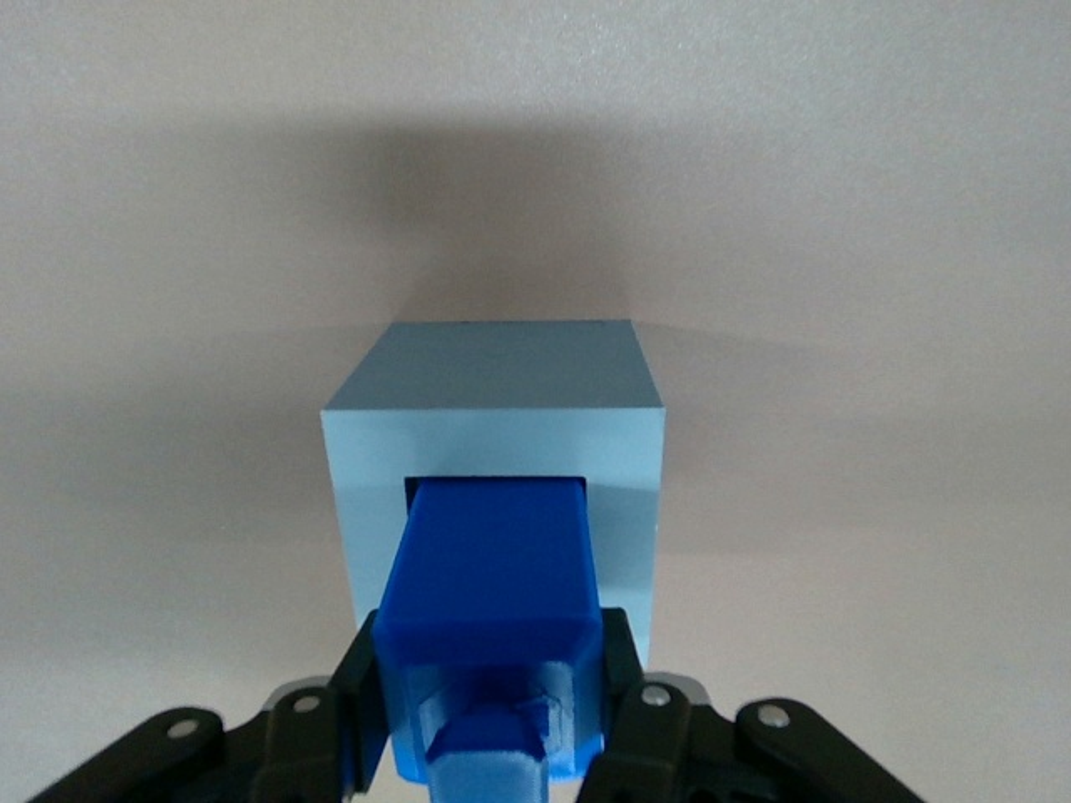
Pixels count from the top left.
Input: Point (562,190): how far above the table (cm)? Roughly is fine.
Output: 0 cm.
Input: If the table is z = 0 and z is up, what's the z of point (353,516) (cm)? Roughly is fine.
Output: 8 cm.
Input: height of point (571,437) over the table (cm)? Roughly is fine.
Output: 8 cm.
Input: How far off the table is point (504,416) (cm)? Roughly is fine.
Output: 8 cm.
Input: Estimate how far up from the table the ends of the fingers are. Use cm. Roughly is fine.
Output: 11 cm.
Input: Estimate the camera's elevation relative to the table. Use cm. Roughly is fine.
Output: 23 cm.
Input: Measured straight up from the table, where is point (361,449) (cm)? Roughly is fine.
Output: 8 cm.
